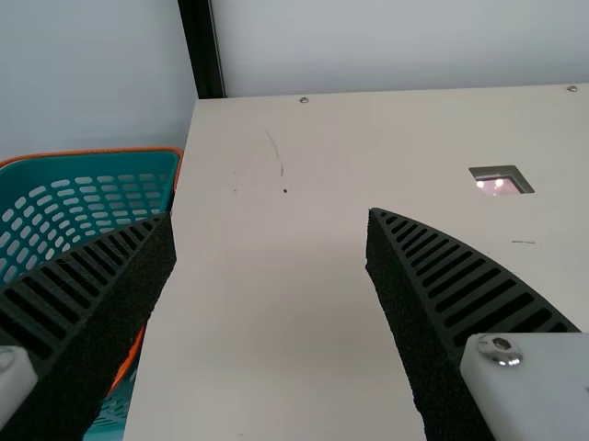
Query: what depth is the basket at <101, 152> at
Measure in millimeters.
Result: 552 mm
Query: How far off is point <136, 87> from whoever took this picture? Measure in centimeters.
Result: 59.7 cm
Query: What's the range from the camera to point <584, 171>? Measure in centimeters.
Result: 44.5 cm
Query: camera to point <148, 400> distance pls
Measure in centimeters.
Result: 27.0 cm
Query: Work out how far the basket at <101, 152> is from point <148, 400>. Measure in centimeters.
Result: 41.4 cm
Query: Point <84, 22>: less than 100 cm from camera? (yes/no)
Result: yes
